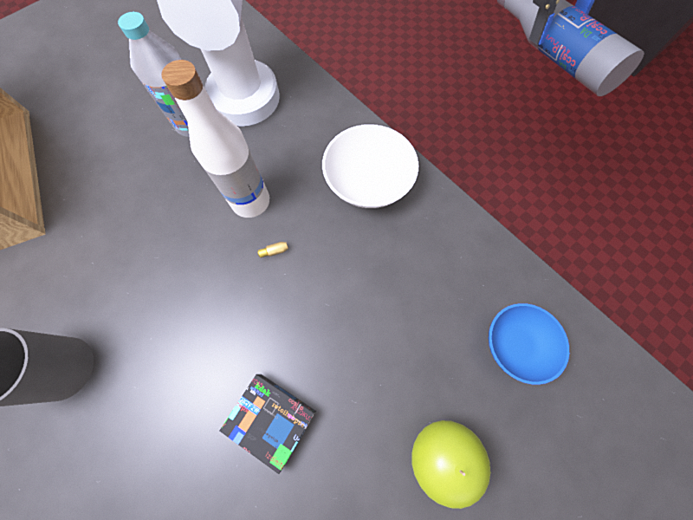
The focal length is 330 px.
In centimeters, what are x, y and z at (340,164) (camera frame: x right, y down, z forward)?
(-1.0, -14.9, 51.8)

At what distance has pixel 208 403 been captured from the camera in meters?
0.42

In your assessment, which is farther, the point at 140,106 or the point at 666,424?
the point at 140,106

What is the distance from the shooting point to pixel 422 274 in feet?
1.56

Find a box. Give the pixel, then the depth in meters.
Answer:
(268, 422), 0.392 meters

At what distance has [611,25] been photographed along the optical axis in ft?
4.94

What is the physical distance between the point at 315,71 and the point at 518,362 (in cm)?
57.4

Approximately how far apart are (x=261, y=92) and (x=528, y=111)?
55.91 inches

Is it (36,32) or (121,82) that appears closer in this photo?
(121,82)

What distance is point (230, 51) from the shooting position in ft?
1.51

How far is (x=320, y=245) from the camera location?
491 millimetres

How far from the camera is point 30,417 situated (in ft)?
1.37

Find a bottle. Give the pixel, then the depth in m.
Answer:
(217, 142), 0.359 m

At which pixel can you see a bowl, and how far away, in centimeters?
(528, 343), 44.0 centimeters

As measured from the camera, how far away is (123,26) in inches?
15.82

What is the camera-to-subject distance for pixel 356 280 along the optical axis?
474 millimetres

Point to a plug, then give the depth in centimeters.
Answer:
(273, 250), 47.3 centimeters

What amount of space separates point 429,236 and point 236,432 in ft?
1.19

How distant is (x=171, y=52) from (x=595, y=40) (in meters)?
0.56

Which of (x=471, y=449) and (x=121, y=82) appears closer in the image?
(x=471, y=449)

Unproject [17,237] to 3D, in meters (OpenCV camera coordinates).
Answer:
(-0.478, -0.032, 0.484)
